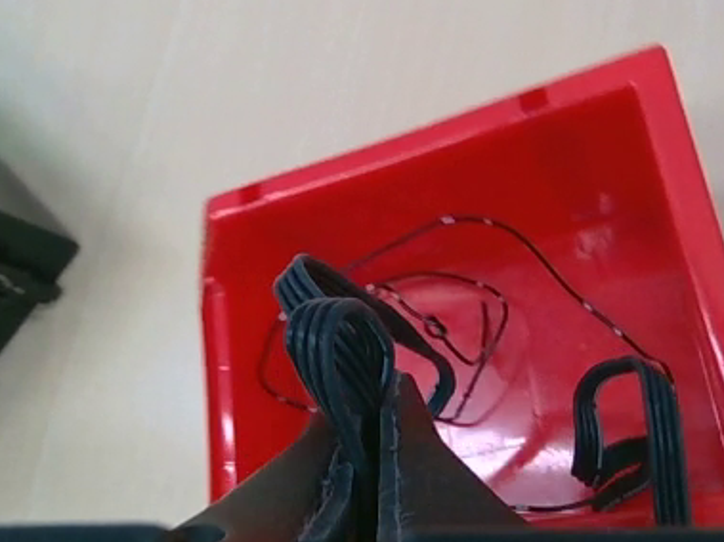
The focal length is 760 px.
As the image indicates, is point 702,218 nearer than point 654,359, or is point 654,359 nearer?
point 702,218

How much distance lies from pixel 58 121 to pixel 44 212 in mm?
63

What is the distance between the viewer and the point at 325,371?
12.0 cm

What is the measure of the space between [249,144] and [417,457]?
0.270 m

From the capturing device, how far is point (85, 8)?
0.436 m

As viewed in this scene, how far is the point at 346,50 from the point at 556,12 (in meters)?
0.094

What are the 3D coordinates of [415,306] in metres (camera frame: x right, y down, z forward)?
(0.020, 0.013, 0.277)

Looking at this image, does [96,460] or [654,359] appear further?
[96,460]

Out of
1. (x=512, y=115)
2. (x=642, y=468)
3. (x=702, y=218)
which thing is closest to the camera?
(x=702, y=218)

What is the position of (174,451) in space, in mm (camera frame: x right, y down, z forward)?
(-77, 74, 313)

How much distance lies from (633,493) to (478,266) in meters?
0.092

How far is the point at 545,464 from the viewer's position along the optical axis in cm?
24.0

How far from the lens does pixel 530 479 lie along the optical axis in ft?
0.792

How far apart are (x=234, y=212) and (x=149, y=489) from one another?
0.473 ft

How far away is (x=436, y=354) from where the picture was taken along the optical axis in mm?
263

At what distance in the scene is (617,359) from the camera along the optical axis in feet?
0.773

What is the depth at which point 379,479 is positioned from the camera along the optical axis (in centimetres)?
9.2

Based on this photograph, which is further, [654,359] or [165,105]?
[165,105]

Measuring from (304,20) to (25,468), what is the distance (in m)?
0.243

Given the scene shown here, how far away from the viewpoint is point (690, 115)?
10.22 inches

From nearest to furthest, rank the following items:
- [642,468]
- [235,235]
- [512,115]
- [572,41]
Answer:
[512,115] → [642,468] → [235,235] → [572,41]

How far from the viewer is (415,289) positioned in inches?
10.92

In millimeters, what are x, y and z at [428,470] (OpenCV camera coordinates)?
(8, 25, 93)
